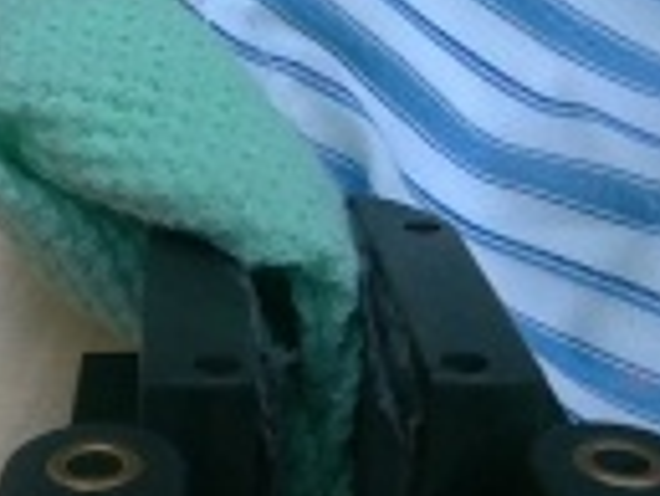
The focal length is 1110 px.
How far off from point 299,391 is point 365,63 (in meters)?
0.040

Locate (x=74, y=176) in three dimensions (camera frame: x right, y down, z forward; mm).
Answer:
(-22, -6, 93)

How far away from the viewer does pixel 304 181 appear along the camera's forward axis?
9.7 cm

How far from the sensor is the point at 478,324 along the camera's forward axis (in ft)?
0.277

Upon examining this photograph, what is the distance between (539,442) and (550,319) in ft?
0.118

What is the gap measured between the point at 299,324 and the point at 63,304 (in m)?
0.032

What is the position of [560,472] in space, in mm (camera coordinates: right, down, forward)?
(14, 14, 72)

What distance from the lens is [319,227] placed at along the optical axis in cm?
9.4

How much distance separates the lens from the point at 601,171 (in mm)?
116

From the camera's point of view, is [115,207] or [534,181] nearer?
[115,207]

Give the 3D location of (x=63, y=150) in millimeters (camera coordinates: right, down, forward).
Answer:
(-23, -8, 93)

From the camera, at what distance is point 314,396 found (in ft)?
0.307

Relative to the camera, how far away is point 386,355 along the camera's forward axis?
8.7 cm

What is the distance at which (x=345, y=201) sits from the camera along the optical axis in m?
0.104

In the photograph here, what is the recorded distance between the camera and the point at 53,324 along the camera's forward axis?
0.113 meters

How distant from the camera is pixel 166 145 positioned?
93mm
